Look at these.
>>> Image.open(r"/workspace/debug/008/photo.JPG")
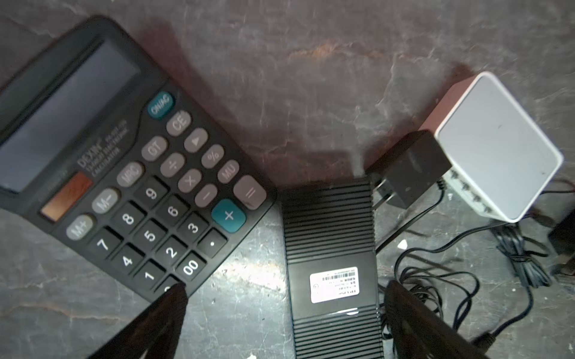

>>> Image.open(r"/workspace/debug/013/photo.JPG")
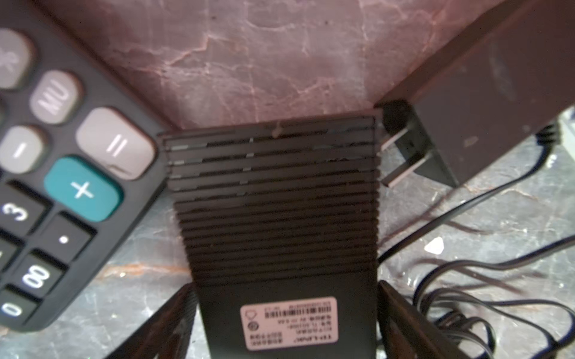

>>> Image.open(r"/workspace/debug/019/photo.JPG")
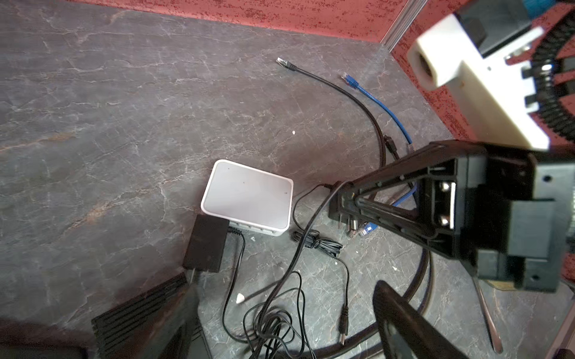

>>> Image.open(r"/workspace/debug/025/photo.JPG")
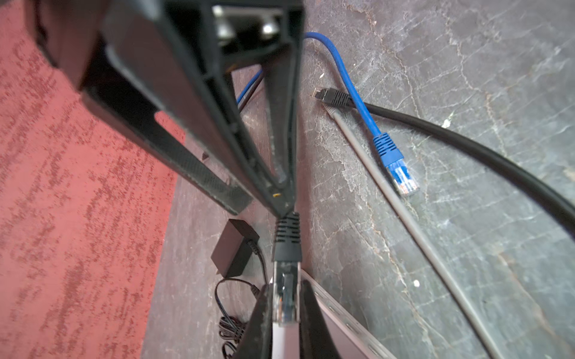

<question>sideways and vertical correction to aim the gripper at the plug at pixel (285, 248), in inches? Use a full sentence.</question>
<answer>To center the plug at pixel (285, 248) on the tool axis, the gripper moves 0.0 in right and 0.8 in up.</answer>
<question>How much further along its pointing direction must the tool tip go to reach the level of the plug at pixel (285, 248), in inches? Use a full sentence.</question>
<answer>The approach depth from the fingertips to the plug at pixel (285, 248) is about 0.2 in.</answer>
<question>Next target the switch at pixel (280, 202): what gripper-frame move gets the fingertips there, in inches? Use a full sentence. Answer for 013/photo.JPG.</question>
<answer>Relative to the gripper's fingertips, the switch at pixel (280, 202) is positioned 0.0 in left, 2.0 in up and 0.3 in back.</answer>
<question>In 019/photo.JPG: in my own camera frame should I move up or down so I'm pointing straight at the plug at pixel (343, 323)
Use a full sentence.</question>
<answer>In the wrist camera frame, the gripper points at the plug at pixel (343, 323) by going down.</answer>
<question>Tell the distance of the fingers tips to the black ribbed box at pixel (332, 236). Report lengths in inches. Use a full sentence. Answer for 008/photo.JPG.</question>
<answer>Measured at the fingertips, my distance to the black ribbed box at pixel (332, 236) is 2.4 in.</answer>
